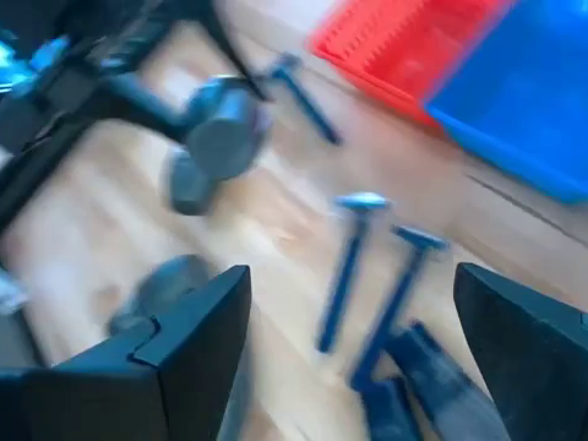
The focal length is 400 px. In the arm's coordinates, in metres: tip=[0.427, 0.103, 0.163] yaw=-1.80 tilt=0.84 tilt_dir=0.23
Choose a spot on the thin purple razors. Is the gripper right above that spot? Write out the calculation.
Thin purple razors: pixel (397, 301)
Spot straight below the gripper: (459, 336)
Gap right in the picture: about -0.036 m
Gap up in the picture: about 0.023 m
Picture right, in the arm's axes = (cos(yaw), sin(yaw)) = (cos(-1.80), sin(-1.80)) = (-0.227, -0.974)
Picture up, in the arm's axes = (-sin(yaw), cos(yaw)) = (0.974, -0.227)
Move = gap right * picture right + gap up * picture up = -0.036 * (-0.227, -0.974) + 0.023 * (0.974, -0.227) = (0.031, 0.030) m
Target = tip + move = (0.427, 0.103) + (0.031, 0.030) = (0.458, 0.133) m
Length of the move = sqrt(0.031^2 + 0.030^2) = 0.043 m
Lined up (within 0.02 m)? 0.043 >= 0.02, so no
